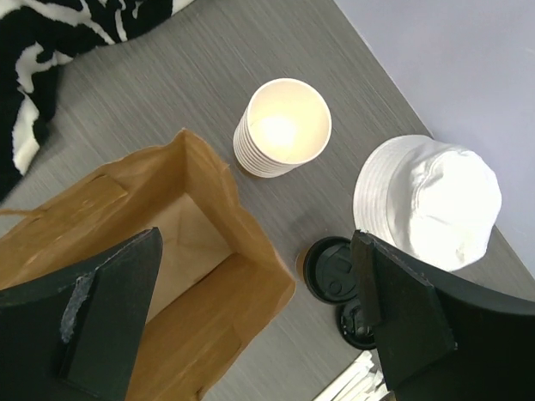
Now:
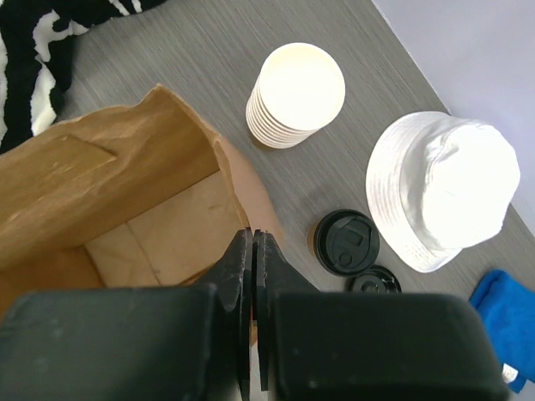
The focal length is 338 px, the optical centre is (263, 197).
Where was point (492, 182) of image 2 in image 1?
[476, 207]
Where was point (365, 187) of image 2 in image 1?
[352, 211]
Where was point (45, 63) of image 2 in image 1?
[27, 95]
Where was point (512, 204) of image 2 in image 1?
[496, 226]
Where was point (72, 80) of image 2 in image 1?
[56, 109]
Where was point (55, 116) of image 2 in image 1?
[38, 147]
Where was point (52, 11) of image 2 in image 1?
[36, 43]
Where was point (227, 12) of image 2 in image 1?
[212, 40]
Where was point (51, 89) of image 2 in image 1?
[34, 121]
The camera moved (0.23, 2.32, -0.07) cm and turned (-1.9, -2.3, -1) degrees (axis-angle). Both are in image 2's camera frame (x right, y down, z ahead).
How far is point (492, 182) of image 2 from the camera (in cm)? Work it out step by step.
Match in image 1: (476, 207)
Lens distortion: small
With the camera's turn undone = (476, 207) rotated by (1.9, 2.3, 1) degrees = (495, 200)
Parallax in y = 200 − 182 = 18 px
Pixels from centre = 200 − 197 = 3 px
Depth = (focal length × move down − pixels from centre × move ahead) / parallax = (338 × 2.32 − 3 × (-0.07)) / 18 = (784.16 − (-0.21)) / 18 = 784.37 / 18 = 43.6 cm
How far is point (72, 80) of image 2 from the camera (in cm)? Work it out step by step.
Match in image 1: (56, 109)
Lens distortion: small
With the camera's turn undone = (56, 109) rotated by (1.9, 2.3, 1) degrees = (74, 96)
Parallax in y = 96 − 80 = 16 px
Pixels from centre = 96 − 197 = -101 px
Depth = (focal length × move down − pixels from centre × move ahead) / parallax = (338 × 2.32 − (-101) × (-0.07)) / 16 = (784.16 − 7.07) / 16 = 777.09 / 16 = 48.6 cm
